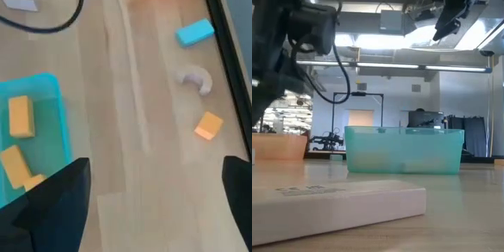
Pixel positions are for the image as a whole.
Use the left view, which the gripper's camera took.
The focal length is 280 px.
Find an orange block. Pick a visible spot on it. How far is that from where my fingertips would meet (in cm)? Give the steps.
Where the fingertips would meet: pixel (156, 172), depth ~ 10.9 cm
Orange block: pixel (208, 126), depth ~ 42.2 cm
Ahead = object depth - fingertip depth = 42.2 - 10.9 = 31.3 cm
Right of the fingertips ~ 10.9 cm
Down from the fingertips ~ -1.5 cm
Total distance = sqrt(ahead**2 + right**2 + down**2) = sqrt(31.3**2 + 10.9**2 + (-1.5)**2) = 33.2 cm
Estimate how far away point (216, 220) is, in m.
0.410
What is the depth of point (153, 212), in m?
0.416
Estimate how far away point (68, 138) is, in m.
0.436
